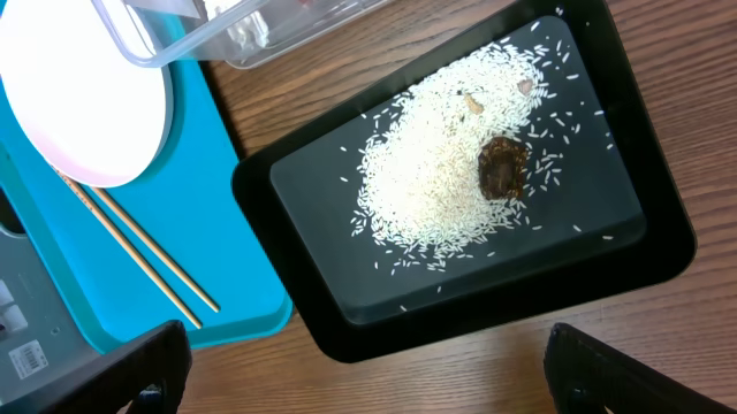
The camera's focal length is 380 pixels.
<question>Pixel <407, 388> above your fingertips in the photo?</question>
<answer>nope</answer>
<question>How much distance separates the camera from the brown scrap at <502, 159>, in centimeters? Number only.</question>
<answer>25.8</answer>
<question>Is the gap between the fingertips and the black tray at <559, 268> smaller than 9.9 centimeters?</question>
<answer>nope</answer>
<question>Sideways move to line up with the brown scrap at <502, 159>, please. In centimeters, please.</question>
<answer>right by 9.4</answer>
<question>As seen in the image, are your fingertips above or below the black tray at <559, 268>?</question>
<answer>below</answer>
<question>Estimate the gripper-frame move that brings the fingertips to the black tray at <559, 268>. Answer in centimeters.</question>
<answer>right by 14.1; down by 8.5; forward by 15.9</answer>
